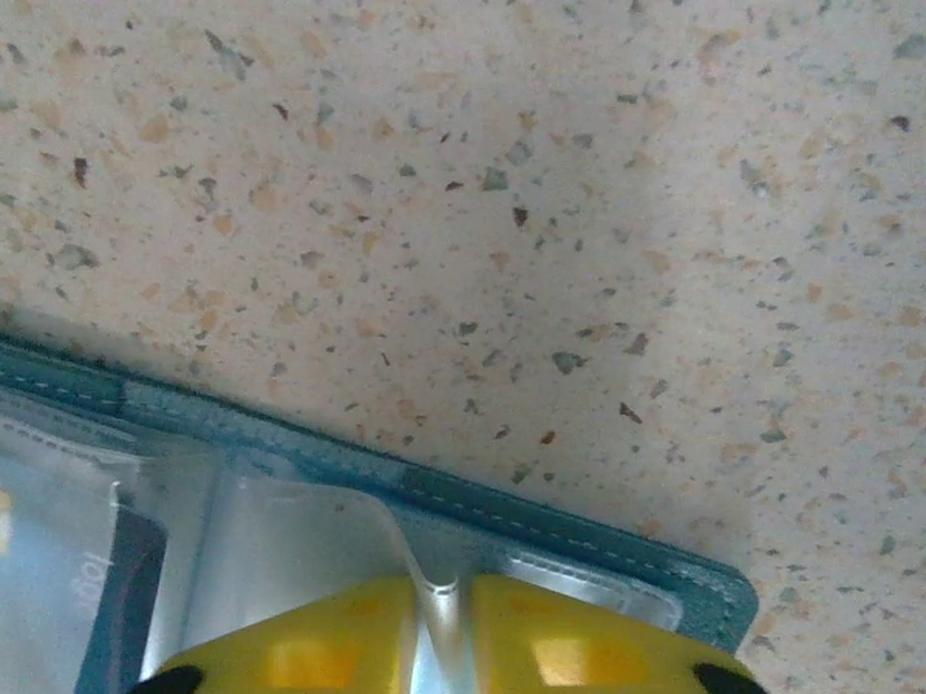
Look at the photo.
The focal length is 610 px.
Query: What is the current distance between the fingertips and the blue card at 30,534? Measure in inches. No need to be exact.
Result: 2
